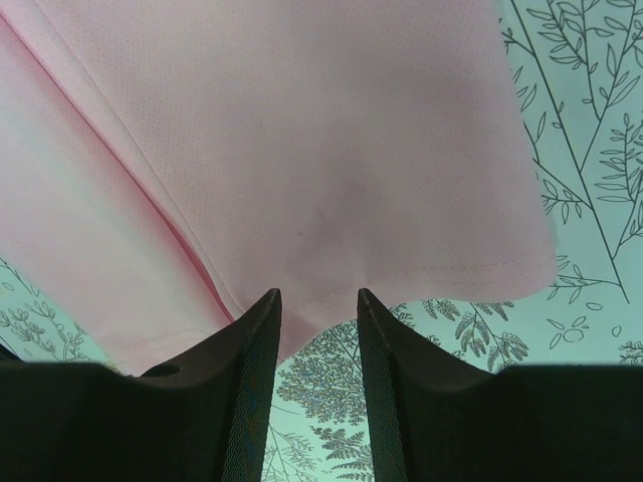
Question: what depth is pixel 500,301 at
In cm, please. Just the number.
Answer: 16.3

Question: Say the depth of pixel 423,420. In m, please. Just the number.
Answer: 0.051

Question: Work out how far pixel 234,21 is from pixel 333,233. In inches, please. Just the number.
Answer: 3.2

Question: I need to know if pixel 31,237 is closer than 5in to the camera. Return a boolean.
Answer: false

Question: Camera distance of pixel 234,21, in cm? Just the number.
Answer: 11.8

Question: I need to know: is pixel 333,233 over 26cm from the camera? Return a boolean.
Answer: false

